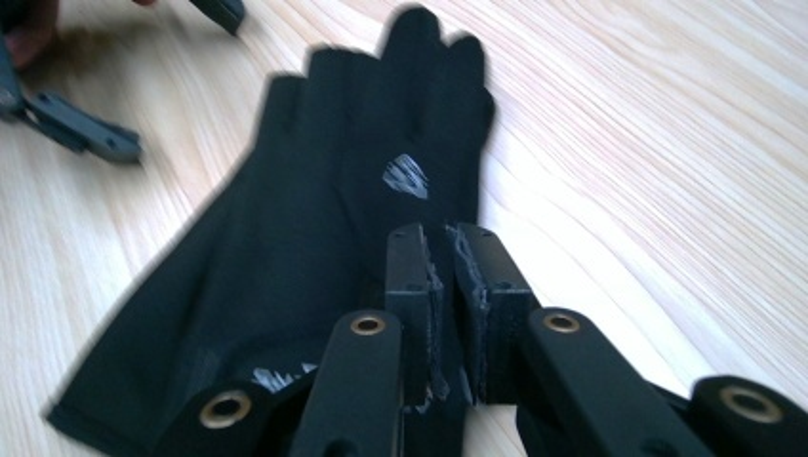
Query: Quick check: width of the small white logo near <404, 178>, in cm? Leave out the unit.
Result: 1.8
